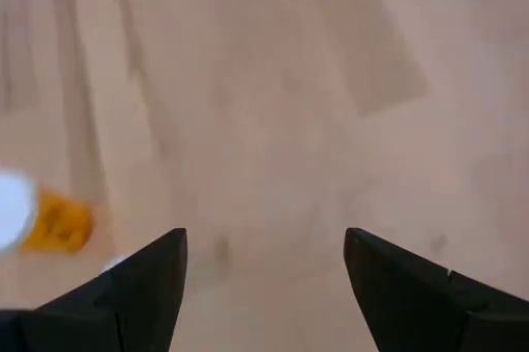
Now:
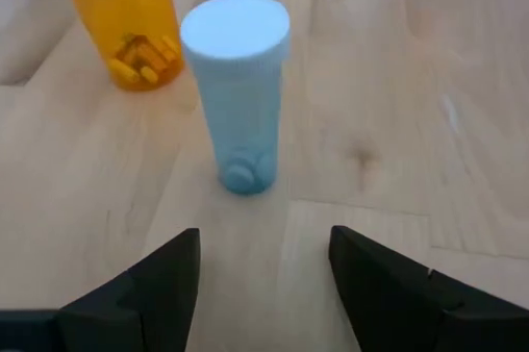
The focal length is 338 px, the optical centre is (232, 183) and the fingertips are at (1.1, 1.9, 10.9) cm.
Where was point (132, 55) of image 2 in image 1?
[57, 229]
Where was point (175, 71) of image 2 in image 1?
[90, 228]
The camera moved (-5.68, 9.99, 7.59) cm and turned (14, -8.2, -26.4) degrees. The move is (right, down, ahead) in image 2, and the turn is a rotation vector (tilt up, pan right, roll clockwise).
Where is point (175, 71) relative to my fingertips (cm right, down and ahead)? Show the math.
Match in image 1: (90, 228)
Lens distortion: small
Corrected for the turn = (90, 228) rotated by (-14, 8.2, 26.4) degrees = (115, 251)
Disparity in y = 251 − 71 = 180 px
Pixels from centre = 251 − 183 = 68 px
Depth = (focal length × move down − pixels from centre × move ahead) / disparity = (338 × 9.99 − 68 × 7.59) / 180 = (3376.62 − 516.12) / 180 = 2860.5 / 180 = 15.9 cm
Right of the camera = (x − centre x) × depth / focal length = (175 − 232) × 15.9 / 338 = -2.7 cm
Down from the camera = (y − centre y) × depth / focal length = (71 − 183) × 15.9 / 338 = -5.3 cm
From the fingertips = (right, down, depth) − fingertips = (-2.7, -5.3, 15.9) − (1.1, 1.9, 10.9) = (-3.8, -7.2, 5.0) cm
Between the fingers? no
